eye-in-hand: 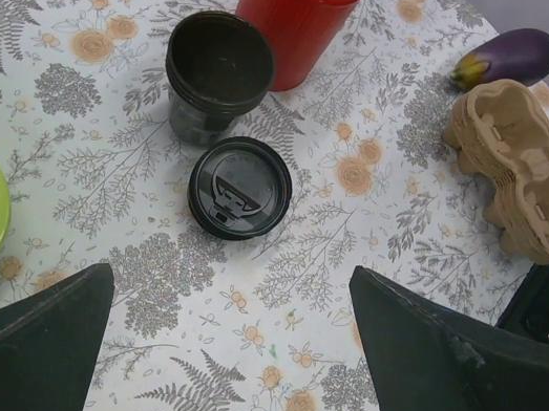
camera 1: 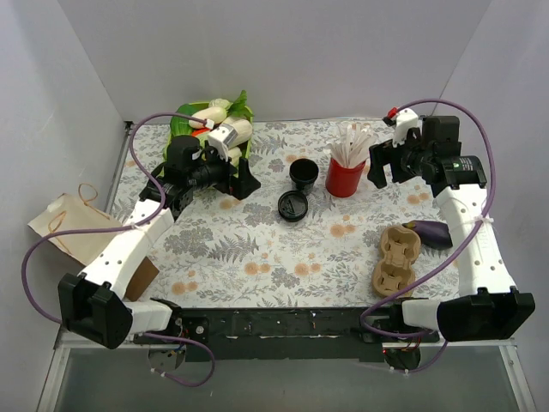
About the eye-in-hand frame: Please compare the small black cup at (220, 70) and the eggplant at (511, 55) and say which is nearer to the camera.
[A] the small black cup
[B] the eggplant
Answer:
A
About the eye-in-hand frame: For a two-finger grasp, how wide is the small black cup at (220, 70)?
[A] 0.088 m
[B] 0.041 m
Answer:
A
